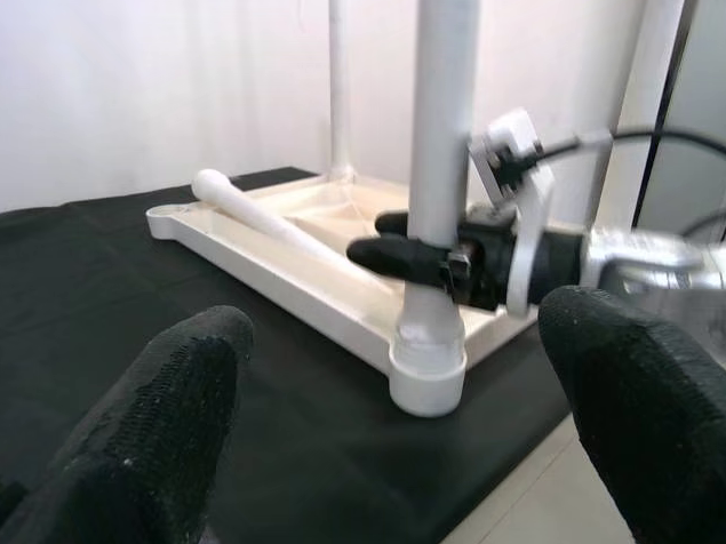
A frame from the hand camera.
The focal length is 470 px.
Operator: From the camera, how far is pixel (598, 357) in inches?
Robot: The camera is 3.1 inches from pixel (598, 357).
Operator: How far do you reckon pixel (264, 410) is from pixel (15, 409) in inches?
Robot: About 6.9 inches apart.
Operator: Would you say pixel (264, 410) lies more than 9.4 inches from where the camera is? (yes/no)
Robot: Yes
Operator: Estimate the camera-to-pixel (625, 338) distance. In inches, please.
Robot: Close to 2.8 inches.
